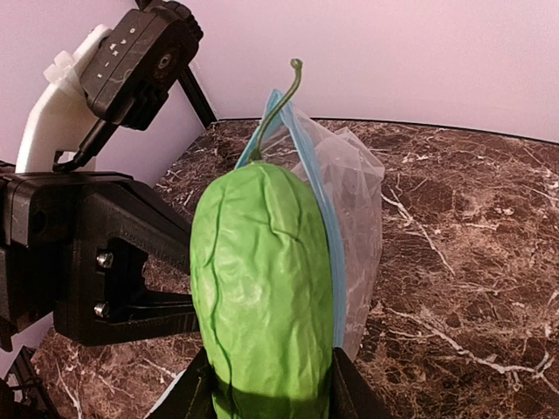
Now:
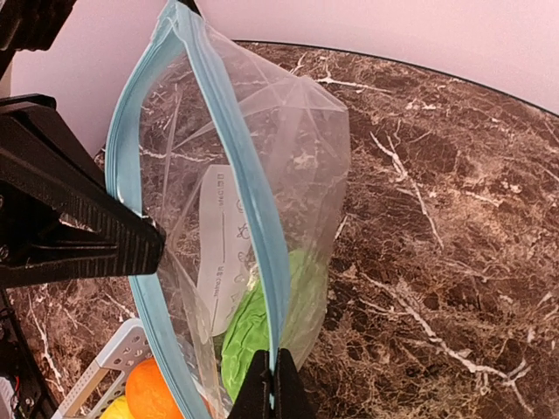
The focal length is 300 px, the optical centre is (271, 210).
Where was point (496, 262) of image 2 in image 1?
[503, 276]
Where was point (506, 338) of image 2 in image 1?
[525, 337]
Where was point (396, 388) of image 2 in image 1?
[437, 400]
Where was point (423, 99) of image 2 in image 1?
[415, 151]
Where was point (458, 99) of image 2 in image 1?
[446, 146]
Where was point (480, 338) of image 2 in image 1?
[503, 342]
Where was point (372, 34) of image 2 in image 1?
[363, 100]
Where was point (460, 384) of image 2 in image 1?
[494, 386]
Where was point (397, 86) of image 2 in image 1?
[392, 144]
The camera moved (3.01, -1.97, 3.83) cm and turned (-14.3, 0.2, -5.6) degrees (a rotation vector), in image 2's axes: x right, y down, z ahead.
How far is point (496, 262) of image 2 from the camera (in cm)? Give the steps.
Same point in image 1: (503, 276)
Lens distortion: too large to triangulate
Depth by eye ≈ 23.8 cm
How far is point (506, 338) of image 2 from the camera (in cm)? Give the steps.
Same point in image 1: (525, 337)
Lens distortion: too large to triangulate
Depth by eye ≈ 20.1 cm
